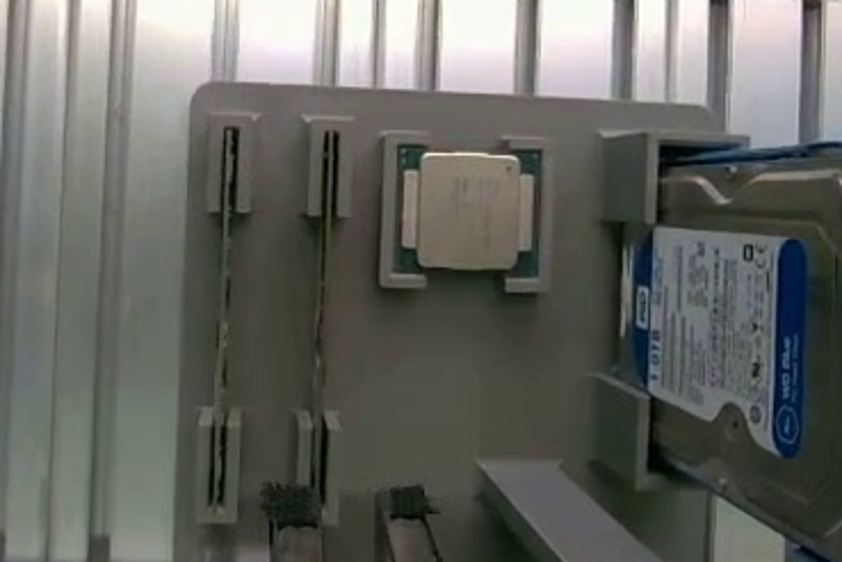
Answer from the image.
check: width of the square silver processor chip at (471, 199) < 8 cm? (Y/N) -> Y
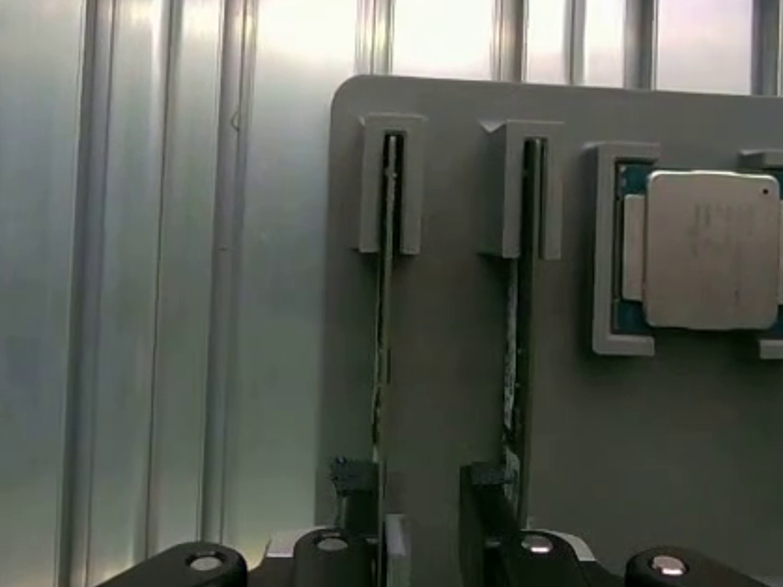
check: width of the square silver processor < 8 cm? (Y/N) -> Y
